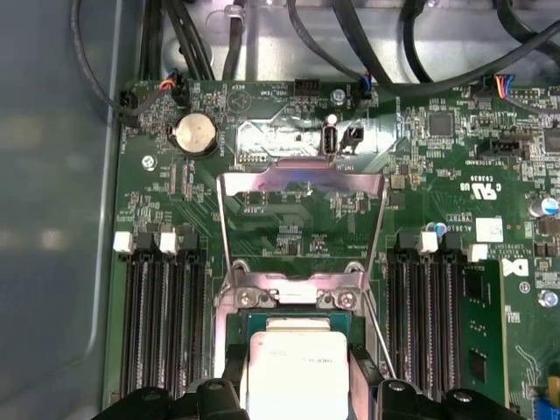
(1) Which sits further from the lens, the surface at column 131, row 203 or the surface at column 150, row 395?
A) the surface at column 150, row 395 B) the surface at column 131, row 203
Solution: B
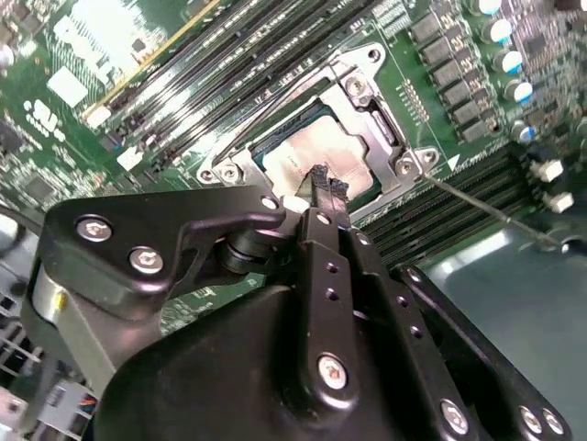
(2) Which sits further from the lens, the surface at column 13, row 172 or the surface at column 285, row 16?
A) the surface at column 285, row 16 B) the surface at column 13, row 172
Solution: B
